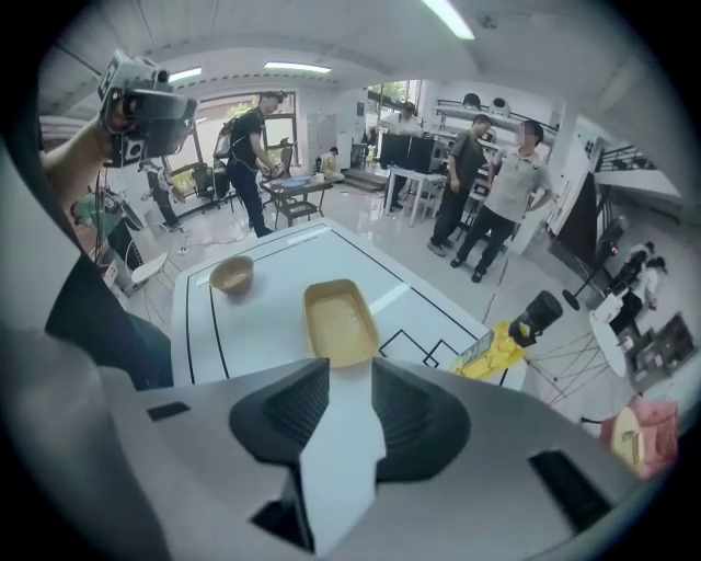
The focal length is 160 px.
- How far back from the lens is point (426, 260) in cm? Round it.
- Close to 179 cm.
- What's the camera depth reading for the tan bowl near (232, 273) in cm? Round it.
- It's about 38 cm away.
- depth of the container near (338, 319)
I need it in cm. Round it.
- 32 cm from the camera.
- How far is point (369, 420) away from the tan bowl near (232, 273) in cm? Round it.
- About 44 cm, straight-line.
